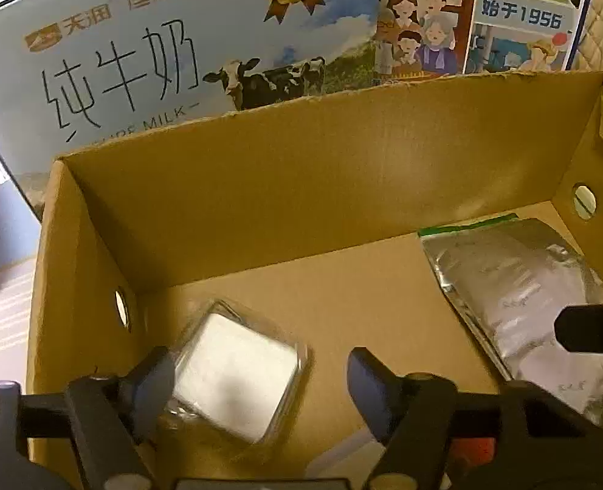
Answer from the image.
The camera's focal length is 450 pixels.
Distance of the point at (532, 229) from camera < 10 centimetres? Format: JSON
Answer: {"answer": false}
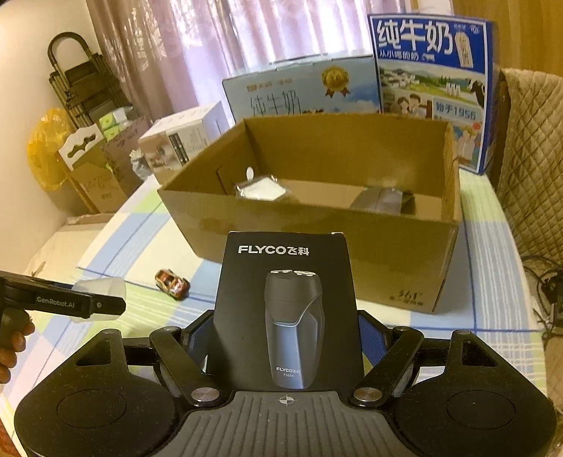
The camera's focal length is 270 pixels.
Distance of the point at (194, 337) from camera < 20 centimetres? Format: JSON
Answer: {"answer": true}
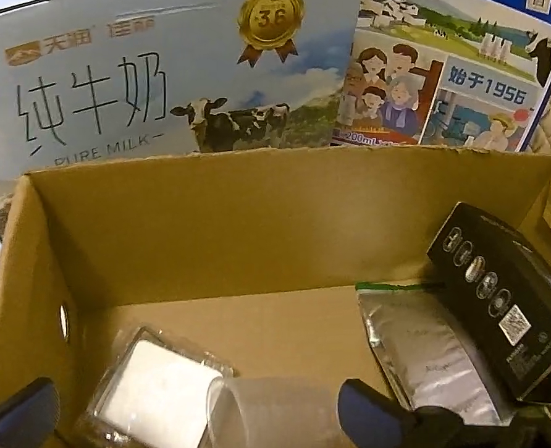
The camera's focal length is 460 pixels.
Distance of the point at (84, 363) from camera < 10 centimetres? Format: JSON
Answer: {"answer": false}
